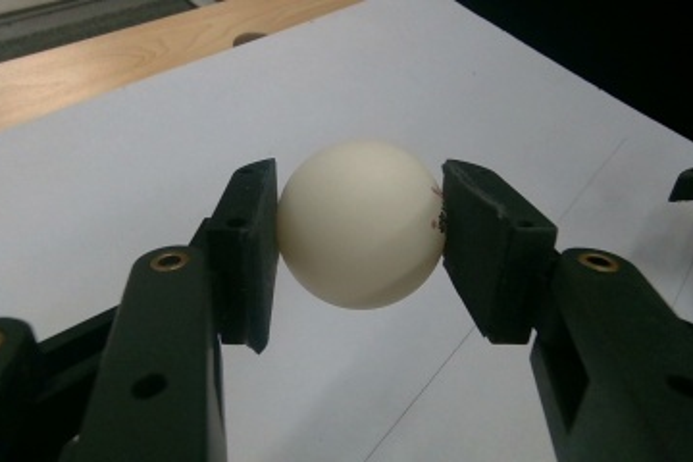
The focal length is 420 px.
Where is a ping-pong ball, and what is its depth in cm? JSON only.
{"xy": [359, 235], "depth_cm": 10.2}
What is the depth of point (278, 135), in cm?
31.7
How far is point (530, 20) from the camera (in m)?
0.910
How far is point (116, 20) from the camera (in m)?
1.483
